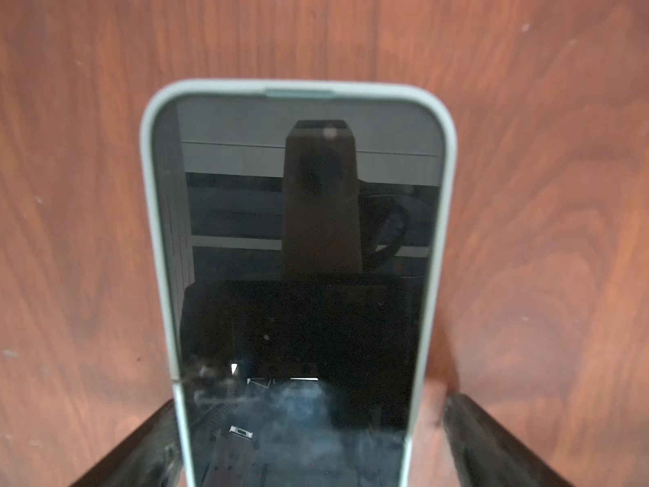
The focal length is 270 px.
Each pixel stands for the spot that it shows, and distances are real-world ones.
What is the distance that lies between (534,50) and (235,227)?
8.7 cm

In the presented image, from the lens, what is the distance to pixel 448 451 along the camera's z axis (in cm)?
10.0

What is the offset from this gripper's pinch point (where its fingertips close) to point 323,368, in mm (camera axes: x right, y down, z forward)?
(1, -16, -12)

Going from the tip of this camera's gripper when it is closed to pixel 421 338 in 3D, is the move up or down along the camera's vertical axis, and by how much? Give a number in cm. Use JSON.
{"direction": "up", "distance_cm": 2.4}

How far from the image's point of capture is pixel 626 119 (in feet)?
0.24

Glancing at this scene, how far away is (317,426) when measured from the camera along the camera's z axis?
0.288 feet

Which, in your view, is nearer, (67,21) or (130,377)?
(67,21)

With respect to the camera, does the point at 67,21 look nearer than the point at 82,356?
Yes

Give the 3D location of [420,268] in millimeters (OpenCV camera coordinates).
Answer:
(27, 7, 77)

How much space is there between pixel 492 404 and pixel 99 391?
137 millimetres

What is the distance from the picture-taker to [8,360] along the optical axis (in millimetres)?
91

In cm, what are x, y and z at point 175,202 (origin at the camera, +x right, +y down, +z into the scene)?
(-3.9, -1.0, 7.2)

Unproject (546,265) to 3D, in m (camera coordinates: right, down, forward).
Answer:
(0.067, 0.006, 0.083)

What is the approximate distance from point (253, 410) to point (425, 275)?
6.6 cm

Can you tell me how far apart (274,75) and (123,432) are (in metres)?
0.12

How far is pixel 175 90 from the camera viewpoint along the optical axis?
66 millimetres

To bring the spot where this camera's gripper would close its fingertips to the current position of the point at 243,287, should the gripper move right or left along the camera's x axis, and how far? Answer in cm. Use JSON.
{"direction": "left", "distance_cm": 2.2}

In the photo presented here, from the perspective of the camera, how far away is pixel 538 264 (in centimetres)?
8.3

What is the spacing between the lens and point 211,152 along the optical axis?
69 mm

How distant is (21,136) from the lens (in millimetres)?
74

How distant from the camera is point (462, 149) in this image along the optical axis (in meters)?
0.07

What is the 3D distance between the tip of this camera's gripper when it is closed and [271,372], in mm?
24

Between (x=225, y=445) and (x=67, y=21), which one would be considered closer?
(x=67, y=21)

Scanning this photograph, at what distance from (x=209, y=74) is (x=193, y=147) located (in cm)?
1.9

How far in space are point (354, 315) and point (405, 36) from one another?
70 millimetres
